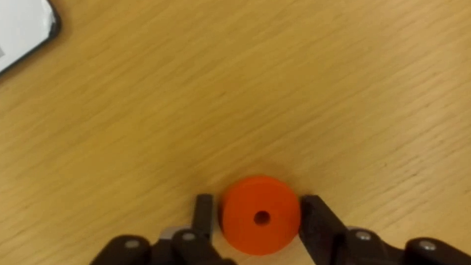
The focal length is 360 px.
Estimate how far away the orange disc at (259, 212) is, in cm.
15.8
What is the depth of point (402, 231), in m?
0.169
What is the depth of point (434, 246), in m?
0.116
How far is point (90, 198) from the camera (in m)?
0.161
